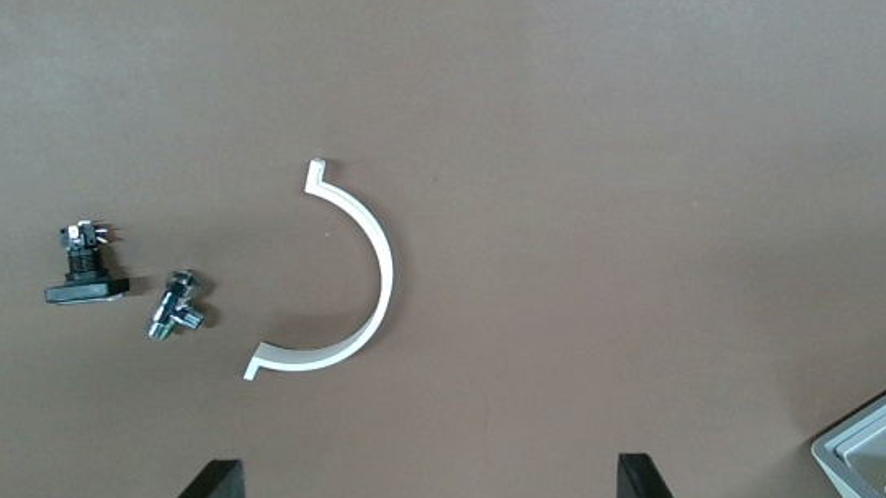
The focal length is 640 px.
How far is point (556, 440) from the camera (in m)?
0.577
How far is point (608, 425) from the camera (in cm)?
57.5
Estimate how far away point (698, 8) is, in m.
0.500
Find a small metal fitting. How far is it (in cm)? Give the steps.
Location: (177, 307)
Opposite edges: (163, 301), (203, 319)
Size in the image = √((203 - 163)² + (319 - 301)²) = 44 px
Actual size ≈ 3.5 cm
Depth = focal length × actual size / size in the image = 640 × 3.5 / 44 = 50.9 cm
